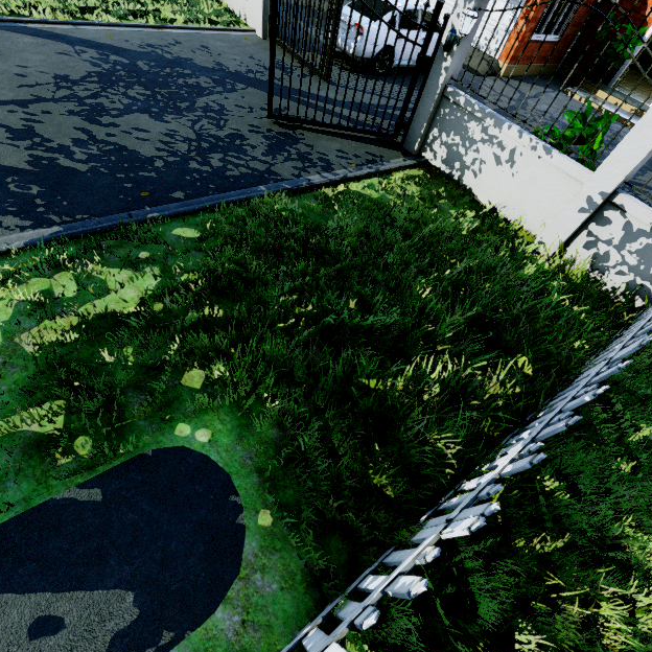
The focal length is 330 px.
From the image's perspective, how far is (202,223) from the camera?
4.43 m

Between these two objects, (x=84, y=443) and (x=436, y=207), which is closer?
(x=84, y=443)

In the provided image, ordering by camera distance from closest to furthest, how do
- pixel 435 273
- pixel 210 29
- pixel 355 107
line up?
pixel 435 273 < pixel 355 107 < pixel 210 29

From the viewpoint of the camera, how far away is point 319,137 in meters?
6.48

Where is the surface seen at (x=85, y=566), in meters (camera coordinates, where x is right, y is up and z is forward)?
(-1.59, -1.58, 2.22)

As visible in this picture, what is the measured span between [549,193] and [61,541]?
7.02 m

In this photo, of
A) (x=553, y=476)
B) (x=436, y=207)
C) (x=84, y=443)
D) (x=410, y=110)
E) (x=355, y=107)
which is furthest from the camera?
(x=410, y=110)

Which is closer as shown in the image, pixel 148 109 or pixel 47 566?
pixel 47 566

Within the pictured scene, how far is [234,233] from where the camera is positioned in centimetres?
435

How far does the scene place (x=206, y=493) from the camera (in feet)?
8.55

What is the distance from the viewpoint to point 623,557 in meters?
2.72

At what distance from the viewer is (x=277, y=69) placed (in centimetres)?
811

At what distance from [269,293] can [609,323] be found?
15.0ft

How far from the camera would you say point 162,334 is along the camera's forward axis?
3353mm

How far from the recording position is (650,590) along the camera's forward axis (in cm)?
249

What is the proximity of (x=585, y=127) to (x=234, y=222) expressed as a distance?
5.29 m

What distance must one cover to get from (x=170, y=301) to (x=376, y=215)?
328 centimetres

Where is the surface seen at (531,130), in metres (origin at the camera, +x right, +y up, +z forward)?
(5.54, 5.29, 8.95)

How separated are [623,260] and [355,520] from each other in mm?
5191

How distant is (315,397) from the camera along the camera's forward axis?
10.4ft

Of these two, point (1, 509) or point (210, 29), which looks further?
point (210, 29)

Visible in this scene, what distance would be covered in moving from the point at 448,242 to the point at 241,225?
3.03 m

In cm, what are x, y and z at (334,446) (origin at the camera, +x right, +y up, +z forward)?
(8, -107, 299)
